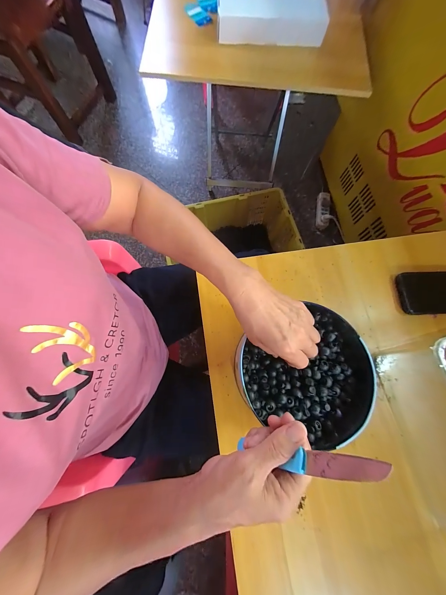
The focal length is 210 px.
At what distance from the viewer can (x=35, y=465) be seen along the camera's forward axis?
165 mm

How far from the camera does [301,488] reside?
19.2cm

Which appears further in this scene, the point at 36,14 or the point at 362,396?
the point at 36,14

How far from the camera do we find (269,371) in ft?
1.06

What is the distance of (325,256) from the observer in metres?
0.41

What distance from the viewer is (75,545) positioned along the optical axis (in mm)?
215

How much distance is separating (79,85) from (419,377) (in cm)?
198.6

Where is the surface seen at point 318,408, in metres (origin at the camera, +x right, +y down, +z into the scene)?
(0.134, 0.155, 0.296)

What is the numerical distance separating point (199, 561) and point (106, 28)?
2674mm

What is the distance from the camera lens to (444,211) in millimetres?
514

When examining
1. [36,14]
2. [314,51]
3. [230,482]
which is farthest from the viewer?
[36,14]

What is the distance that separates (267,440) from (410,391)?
316 millimetres

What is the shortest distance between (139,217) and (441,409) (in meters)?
0.57

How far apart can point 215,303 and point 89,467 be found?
37.4 centimetres

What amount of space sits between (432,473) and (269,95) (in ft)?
5.00

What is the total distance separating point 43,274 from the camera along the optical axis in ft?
0.58

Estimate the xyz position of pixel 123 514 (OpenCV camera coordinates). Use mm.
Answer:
(-104, 228, 222)

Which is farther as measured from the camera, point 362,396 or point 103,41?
point 103,41

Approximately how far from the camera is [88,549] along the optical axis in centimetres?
21.1

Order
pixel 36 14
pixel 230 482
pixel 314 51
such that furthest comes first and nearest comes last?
pixel 36 14, pixel 314 51, pixel 230 482

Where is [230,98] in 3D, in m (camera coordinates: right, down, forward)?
(0.042, -1.104, 1.174)

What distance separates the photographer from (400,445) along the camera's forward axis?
33.4cm

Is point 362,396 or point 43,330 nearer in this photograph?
point 43,330
